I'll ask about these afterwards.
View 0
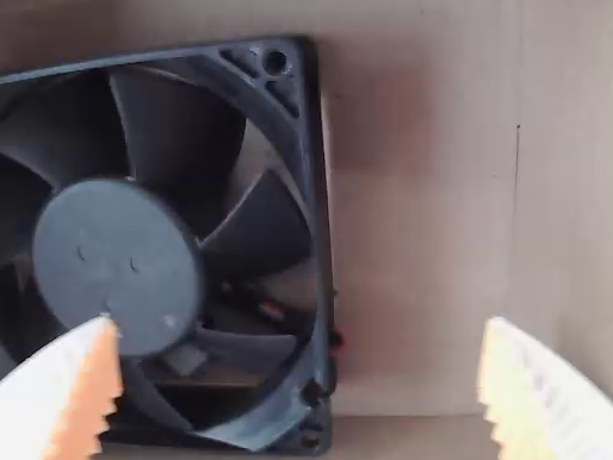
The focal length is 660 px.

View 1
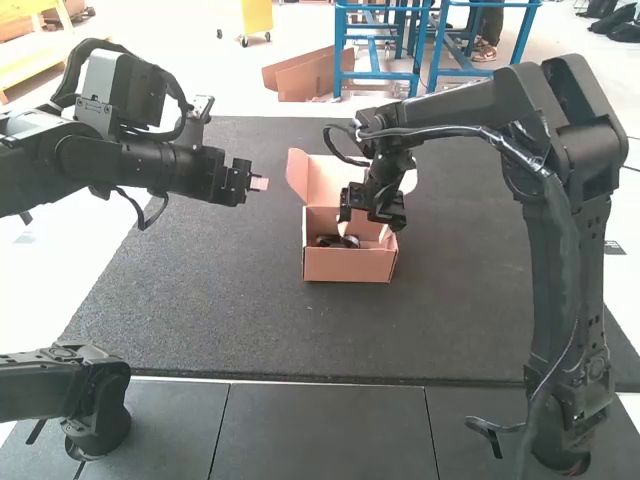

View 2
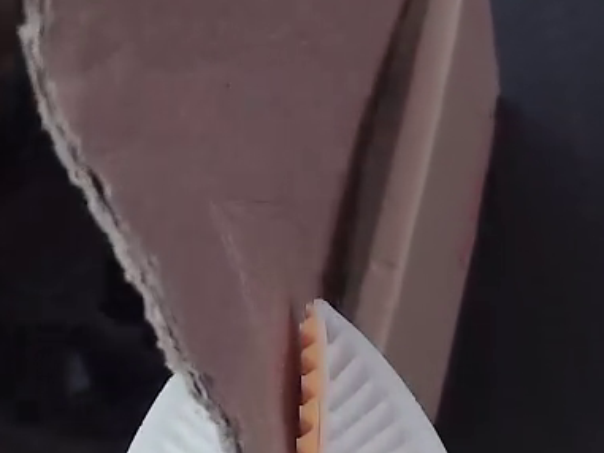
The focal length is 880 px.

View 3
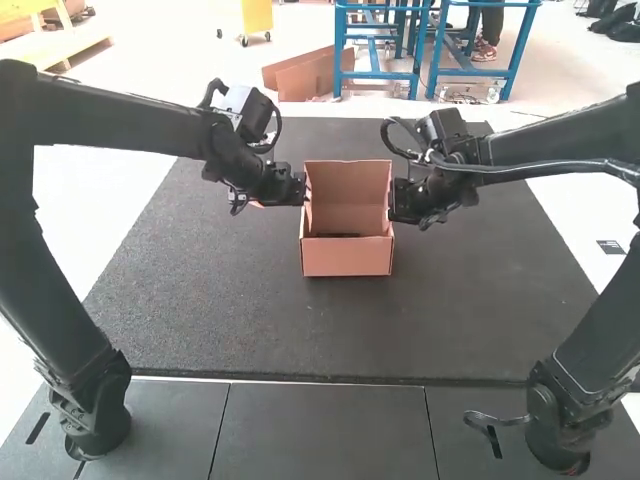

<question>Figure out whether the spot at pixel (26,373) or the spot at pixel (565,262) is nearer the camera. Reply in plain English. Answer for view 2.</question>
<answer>The spot at pixel (565,262), by the look of it.</answer>
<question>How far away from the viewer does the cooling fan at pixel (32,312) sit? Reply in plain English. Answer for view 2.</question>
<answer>Maybe 25.0 cm.</answer>
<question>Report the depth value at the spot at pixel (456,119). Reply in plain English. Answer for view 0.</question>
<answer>Depth: 16.0 cm.</answer>
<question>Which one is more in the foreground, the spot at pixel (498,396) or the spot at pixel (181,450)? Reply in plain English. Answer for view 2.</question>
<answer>the spot at pixel (181,450)</answer>
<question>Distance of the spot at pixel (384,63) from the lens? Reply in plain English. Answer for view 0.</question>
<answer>15.7 cm, roughly.</answer>
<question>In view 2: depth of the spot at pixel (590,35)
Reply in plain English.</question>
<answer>21.8 cm from the camera.</answer>
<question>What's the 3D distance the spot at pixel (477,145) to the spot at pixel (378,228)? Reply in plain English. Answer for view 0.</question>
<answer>The distance is about 3.4 cm.</answer>
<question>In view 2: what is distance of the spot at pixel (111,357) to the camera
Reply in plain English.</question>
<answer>24.0 cm from the camera.</answer>
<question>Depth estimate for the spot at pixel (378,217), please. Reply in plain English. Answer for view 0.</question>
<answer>Depth: 17.0 cm.</answer>
